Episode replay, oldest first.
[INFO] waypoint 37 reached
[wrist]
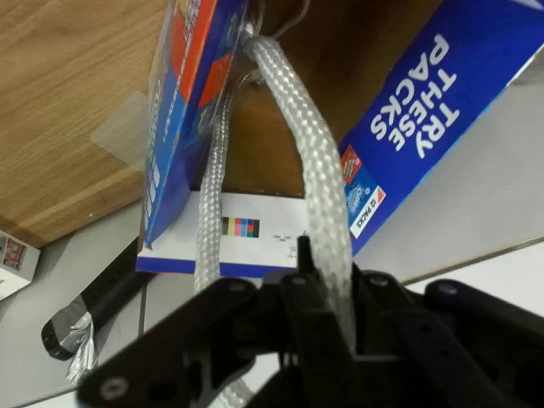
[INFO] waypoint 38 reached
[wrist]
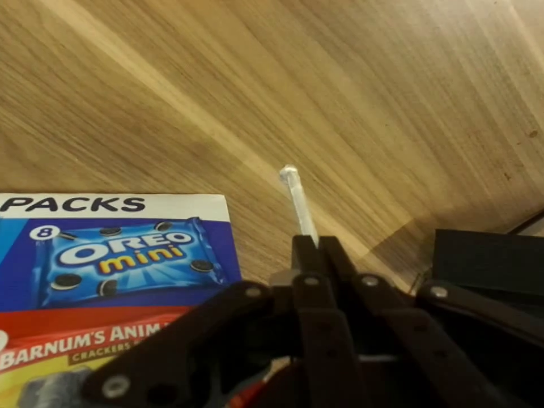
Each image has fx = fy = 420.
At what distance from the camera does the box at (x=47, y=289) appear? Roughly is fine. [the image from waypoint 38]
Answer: approximately 186 mm
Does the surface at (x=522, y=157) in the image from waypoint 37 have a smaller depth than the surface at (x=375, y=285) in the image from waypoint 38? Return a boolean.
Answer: false
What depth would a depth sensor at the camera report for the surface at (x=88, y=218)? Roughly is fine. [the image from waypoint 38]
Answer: approximately 244 mm
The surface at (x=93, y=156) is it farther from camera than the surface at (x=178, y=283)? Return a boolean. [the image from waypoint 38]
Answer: true
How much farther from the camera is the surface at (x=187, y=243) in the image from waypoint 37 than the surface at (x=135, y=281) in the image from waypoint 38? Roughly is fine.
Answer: 121 mm
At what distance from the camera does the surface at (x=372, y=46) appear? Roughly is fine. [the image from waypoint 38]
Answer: approximately 259 mm
